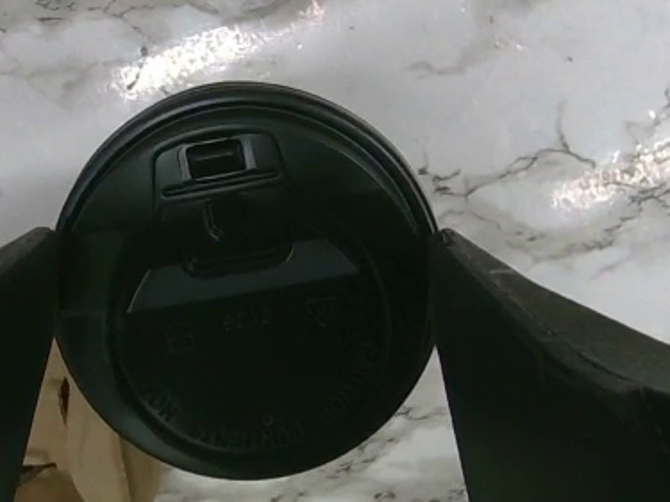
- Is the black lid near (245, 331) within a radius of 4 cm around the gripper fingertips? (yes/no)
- Yes
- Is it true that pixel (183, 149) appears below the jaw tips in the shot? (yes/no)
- No
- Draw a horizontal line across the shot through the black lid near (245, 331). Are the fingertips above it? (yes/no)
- Yes
